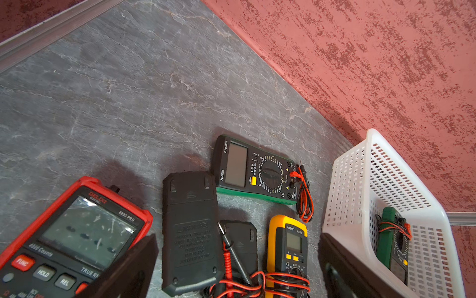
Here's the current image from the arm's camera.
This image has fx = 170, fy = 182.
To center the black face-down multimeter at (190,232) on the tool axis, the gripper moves 2 in to the left and 3 in down.
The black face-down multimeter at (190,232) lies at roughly 7 in from the camera.
